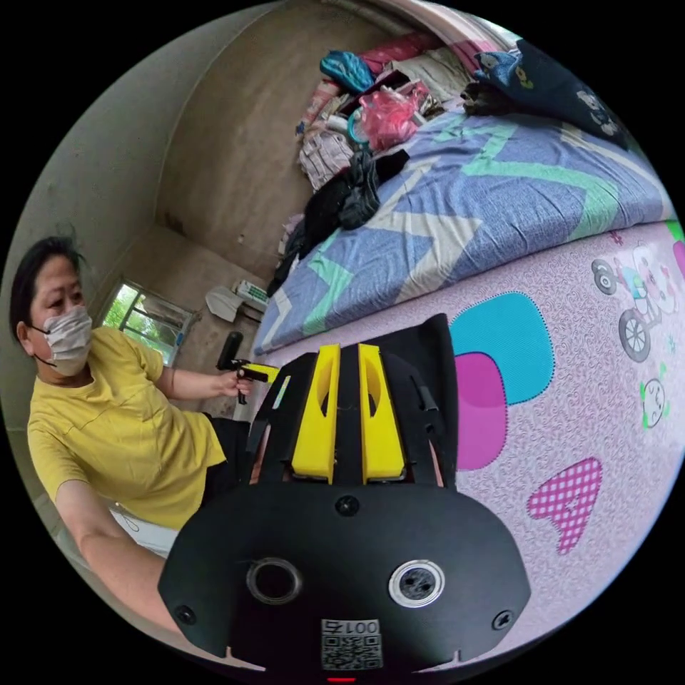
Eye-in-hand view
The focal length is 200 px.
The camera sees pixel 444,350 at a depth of 27.4 cm.
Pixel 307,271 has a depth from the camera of 66.4 cm.
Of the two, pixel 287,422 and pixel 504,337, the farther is pixel 504,337.
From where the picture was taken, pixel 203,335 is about 249.2 cm away.
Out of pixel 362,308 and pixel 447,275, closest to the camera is pixel 447,275.
